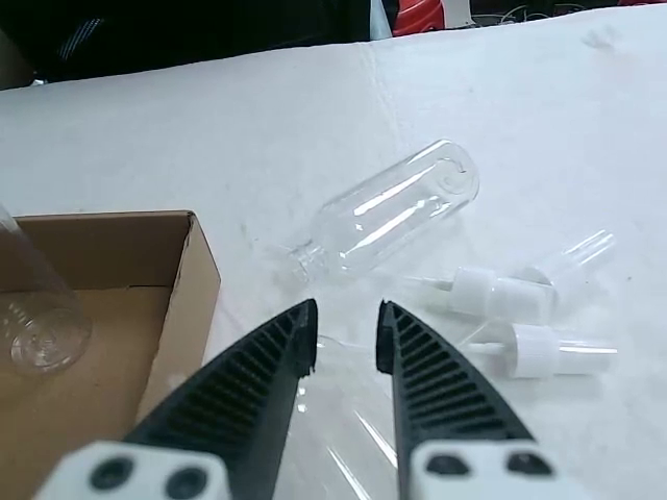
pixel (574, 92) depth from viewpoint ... 41 centimeters
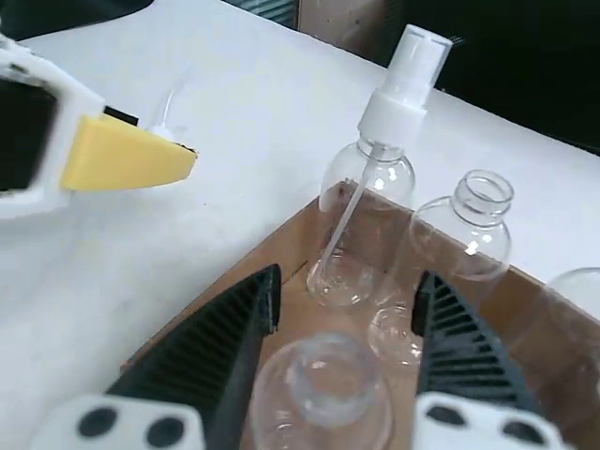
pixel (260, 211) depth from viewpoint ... 33 centimeters
